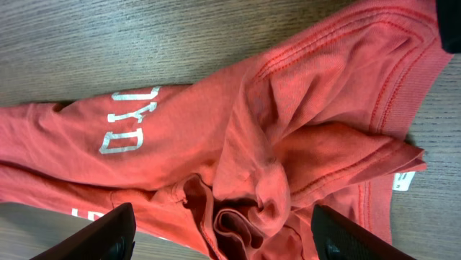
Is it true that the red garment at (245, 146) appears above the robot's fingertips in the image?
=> Yes
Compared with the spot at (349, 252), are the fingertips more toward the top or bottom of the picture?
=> Top
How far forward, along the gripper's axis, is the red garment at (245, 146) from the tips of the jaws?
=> 57 mm
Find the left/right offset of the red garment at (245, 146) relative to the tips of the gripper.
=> Right by 11 mm
